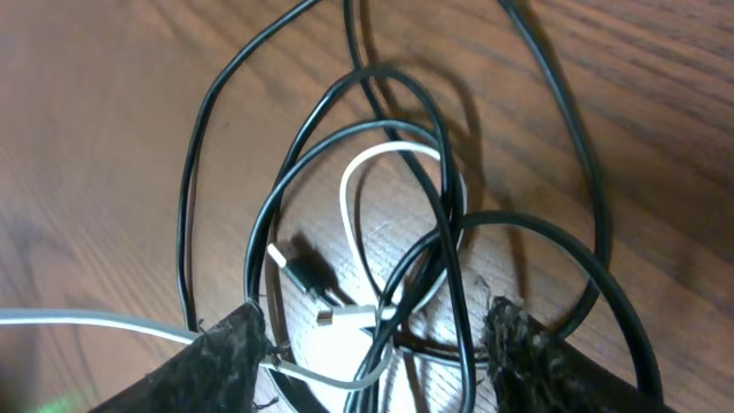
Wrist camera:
Is it point column 557, row 72 or point column 302, row 249 that's closer to the camera?
Answer:
Point column 557, row 72.
Let me know the depth of point column 301, row 390. [cm]
Answer:
19.1 cm.
If I'm looking through this camera, how far away is point column 395, row 325, in cm?
Answer:
16.1 cm.
Is point column 463, row 328 in front of point column 426, row 256, as seen from the camera? (Y/N)
Answer:
Y.
I'd like the distance from the camera to point column 284, row 374. [cm]
Answer:
19.2 cm.
